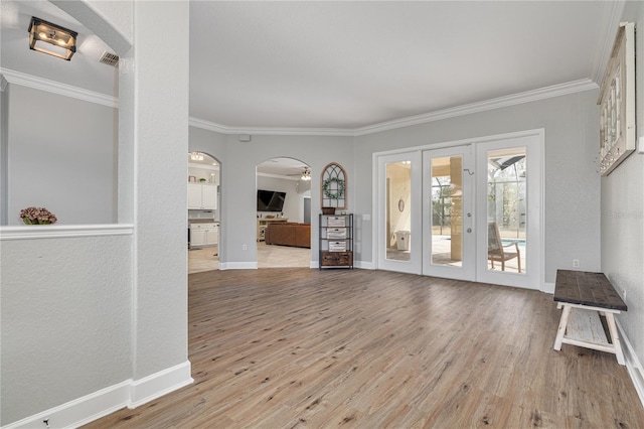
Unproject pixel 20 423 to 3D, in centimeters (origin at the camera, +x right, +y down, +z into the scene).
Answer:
(-138, 95, 142)

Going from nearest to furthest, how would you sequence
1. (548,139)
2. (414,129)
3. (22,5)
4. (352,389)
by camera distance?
(352,389) < (22,5) < (548,139) < (414,129)

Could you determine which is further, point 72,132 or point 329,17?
point 72,132

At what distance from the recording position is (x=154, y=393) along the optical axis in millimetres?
1819

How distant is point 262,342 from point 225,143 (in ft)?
14.8

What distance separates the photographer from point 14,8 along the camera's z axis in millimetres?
2498

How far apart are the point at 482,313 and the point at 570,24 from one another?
286 centimetres

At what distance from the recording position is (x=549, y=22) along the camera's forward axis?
275 cm

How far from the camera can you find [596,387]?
1.93 metres

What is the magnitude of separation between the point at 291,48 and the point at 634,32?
2.69 metres

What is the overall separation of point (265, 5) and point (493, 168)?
3.84 metres

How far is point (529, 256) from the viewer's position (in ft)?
14.2

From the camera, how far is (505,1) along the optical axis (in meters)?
2.48

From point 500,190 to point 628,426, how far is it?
11.4 feet

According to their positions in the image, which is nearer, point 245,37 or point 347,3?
point 347,3

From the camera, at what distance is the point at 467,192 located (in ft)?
16.0

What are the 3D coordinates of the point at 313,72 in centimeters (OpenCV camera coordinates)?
(-10, -171, 372)

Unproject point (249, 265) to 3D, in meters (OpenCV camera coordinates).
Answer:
(-1.45, 1.01, 6.15)

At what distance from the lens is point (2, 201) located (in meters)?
3.77

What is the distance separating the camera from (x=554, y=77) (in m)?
3.80

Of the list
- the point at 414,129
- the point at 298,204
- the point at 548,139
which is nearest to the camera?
the point at 548,139

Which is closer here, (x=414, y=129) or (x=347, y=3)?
(x=347, y=3)

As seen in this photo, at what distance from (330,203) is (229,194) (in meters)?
1.98
